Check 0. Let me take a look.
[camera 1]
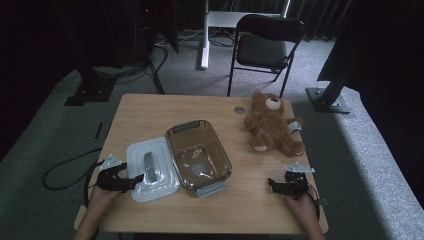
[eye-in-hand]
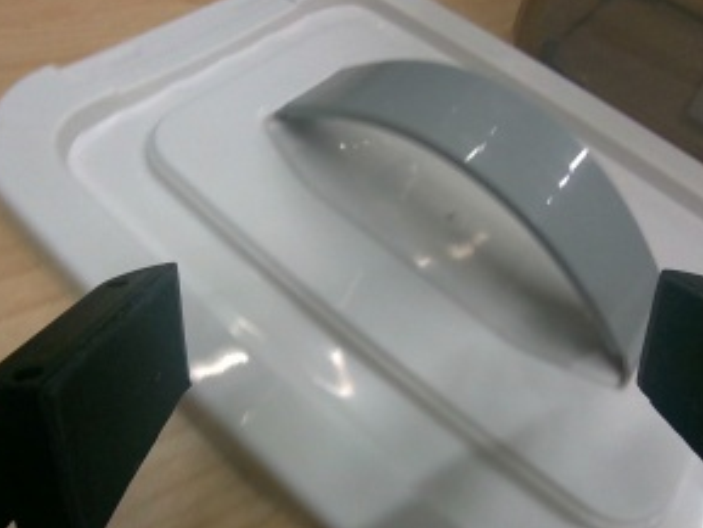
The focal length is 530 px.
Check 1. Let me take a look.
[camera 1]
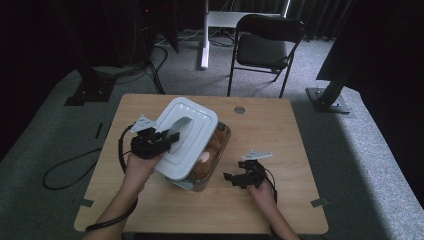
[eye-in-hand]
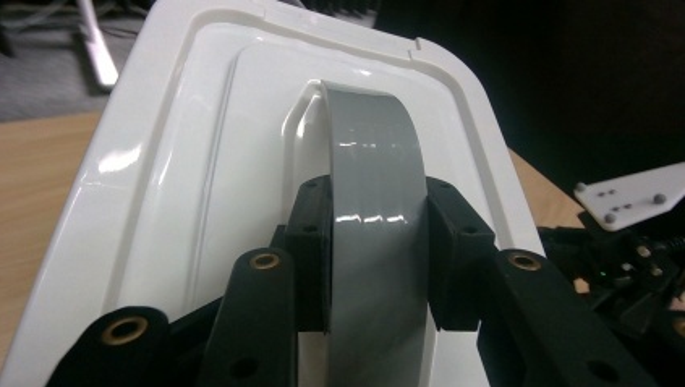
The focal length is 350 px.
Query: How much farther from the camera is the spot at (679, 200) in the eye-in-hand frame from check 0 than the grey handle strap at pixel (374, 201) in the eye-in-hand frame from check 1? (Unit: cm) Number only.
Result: 10.2
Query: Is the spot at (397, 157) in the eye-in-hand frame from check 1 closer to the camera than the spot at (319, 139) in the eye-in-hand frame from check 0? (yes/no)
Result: Yes.
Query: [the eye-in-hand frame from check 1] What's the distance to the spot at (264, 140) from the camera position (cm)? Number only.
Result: 14.6
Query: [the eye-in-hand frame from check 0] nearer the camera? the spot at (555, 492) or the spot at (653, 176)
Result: spot at (555, 492)
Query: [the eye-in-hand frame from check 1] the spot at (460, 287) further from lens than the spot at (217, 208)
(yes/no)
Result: No.
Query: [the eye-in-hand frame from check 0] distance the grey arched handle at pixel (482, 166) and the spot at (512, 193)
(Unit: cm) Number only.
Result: 0.9
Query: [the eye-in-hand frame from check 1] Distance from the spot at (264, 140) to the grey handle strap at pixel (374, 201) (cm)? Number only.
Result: 7.7
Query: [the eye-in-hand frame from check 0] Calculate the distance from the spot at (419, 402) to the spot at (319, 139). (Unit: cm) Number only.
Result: 9.3
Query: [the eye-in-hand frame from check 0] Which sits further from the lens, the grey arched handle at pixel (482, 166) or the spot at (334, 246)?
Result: spot at (334, 246)
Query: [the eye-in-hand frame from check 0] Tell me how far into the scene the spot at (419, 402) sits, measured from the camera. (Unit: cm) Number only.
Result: 13.5
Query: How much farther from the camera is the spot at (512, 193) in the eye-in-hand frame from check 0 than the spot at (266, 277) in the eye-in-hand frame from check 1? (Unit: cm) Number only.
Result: 4.9
